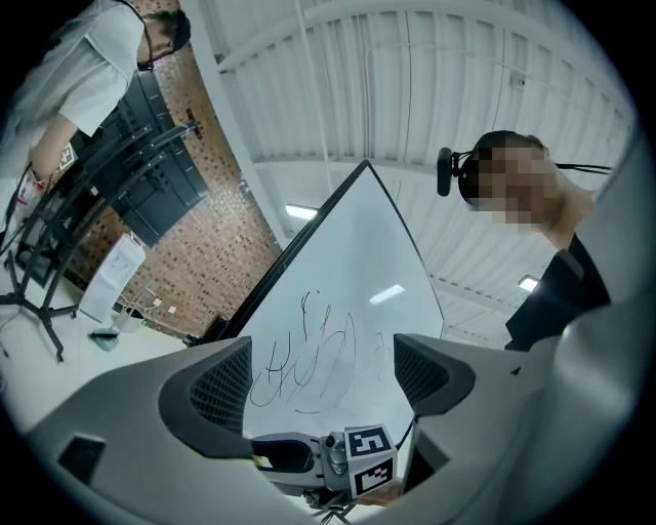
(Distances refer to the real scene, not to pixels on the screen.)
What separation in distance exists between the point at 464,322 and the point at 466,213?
3.024 m

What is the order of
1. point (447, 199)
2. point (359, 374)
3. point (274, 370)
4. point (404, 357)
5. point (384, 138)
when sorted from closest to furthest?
point (404, 357)
point (274, 370)
point (359, 374)
point (384, 138)
point (447, 199)

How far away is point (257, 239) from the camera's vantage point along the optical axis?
2707 mm

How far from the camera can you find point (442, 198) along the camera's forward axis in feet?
4.582

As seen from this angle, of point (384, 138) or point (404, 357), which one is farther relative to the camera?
point (384, 138)

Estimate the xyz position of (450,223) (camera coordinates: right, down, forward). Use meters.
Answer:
(1.509, -0.457, 1.544)

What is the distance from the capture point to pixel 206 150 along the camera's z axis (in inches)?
54.22

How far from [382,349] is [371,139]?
1778 mm

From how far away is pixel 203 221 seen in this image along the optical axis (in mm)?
1743

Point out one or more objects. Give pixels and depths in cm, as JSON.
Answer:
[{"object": "scribbled whiteboard", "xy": [337, 307], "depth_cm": 31.3}]

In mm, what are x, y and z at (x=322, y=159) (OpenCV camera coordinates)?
(-39, -1186, 1615)

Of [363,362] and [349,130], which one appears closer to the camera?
[363,362]

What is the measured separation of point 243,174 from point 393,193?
2120mm

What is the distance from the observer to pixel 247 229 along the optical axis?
244.0cm

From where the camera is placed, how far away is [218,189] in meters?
1.761

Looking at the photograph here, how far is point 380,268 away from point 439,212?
171.9cm

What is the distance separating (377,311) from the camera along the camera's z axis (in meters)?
0.404

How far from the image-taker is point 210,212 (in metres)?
1.792
